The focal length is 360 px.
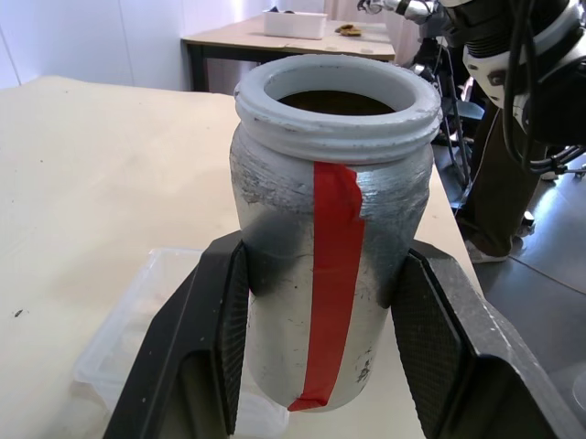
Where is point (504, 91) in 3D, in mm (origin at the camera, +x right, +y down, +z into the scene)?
(147, -89, 248)

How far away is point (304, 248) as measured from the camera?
0.234 feet

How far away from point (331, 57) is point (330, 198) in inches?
1.51

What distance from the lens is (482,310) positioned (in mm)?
64

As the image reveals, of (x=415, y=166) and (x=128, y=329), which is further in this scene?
(x=128, y=329)

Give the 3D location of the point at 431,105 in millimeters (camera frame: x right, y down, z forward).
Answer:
(26, -22, 68)

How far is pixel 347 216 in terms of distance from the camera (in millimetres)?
66

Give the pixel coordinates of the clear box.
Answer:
[128,339]

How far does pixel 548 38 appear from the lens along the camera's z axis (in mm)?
235

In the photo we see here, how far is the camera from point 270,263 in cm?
7.8

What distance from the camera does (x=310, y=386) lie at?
0.321ft

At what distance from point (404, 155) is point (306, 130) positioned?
0.062ft

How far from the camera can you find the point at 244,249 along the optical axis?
86mm

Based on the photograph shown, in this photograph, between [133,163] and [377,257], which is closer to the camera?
[377,257]

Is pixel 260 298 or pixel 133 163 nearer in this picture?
pixel 260 298

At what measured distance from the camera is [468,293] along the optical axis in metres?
0.07

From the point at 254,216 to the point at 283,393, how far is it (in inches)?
2.32

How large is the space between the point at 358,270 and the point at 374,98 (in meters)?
0.04
